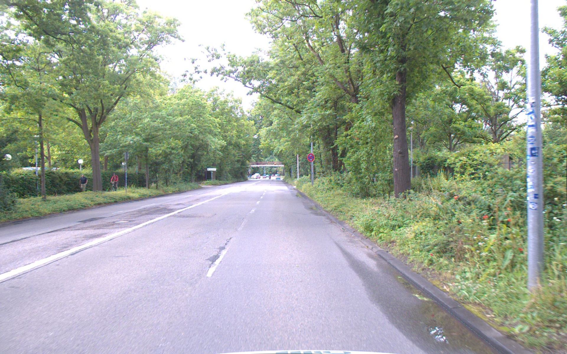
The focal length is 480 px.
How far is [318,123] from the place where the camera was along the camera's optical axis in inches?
1101

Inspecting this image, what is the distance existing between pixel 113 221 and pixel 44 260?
26.4 ft

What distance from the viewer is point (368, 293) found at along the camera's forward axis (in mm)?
6225

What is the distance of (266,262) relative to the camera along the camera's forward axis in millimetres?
8317

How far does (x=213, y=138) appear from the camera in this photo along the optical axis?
220ft

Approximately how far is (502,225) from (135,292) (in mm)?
4728

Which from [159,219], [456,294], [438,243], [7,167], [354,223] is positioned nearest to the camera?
[456,294]

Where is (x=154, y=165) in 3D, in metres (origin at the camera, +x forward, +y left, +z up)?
(44.52, 12.48, 0.81)

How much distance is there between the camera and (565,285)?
484 centimetres

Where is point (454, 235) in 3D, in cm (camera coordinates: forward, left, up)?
(707, -247, -87)

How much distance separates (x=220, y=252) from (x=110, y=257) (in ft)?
6.68

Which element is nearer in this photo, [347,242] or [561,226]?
[561,226]

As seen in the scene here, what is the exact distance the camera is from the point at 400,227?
10219mm

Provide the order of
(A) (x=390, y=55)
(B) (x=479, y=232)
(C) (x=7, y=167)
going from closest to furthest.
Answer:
1. (B) (x=479, y=232)
2. (A) (x=390, y=55)
3. (C) (x=7, y=167)

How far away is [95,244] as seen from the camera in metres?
10.4

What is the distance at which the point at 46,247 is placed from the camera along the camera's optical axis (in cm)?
1040

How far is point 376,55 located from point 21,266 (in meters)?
8.62

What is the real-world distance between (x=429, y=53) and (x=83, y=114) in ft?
83.9

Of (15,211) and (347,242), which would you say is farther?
(15,211)

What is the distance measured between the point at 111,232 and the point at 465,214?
31.5ft

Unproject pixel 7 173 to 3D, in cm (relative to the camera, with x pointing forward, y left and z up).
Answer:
(1921, 1131, 3)

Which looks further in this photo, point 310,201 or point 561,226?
point 310,201

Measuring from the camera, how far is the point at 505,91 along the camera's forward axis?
28893mm
